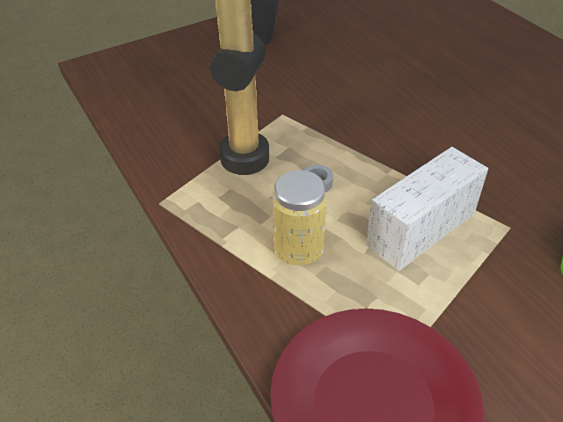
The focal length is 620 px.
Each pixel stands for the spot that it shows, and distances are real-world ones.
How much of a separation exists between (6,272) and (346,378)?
1.449 m

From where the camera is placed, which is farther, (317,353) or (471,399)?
(317,353)

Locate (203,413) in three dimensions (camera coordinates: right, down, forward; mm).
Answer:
(-195, 509, 1540)

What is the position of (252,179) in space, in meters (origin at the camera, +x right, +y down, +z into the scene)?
(-0.047, -0.051, 1.002)

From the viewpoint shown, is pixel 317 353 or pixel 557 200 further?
pixel 557 200

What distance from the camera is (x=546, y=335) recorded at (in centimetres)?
79.3

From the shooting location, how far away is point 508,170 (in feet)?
3.327

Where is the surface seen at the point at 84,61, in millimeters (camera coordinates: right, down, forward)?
(-407, -309, 1265)

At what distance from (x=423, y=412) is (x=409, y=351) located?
0.079 metres

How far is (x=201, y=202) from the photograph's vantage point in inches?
38.01

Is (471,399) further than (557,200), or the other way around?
(557,200)

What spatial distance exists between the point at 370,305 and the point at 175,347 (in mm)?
976

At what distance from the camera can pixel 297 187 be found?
0.805m

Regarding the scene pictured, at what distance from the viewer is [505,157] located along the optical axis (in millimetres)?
1038

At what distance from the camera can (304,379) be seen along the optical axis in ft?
2.420

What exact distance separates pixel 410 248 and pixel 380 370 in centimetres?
18.0

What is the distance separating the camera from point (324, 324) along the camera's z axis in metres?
0.779

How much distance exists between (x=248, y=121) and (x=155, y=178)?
18.7cm

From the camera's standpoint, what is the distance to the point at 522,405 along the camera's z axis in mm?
725

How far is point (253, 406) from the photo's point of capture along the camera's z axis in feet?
5.094

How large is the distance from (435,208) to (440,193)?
0.025 metres

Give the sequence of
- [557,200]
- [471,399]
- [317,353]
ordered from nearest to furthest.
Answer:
[471,399], [317,353], [557,200]

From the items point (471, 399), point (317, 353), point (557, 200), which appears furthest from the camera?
point (557, 200)
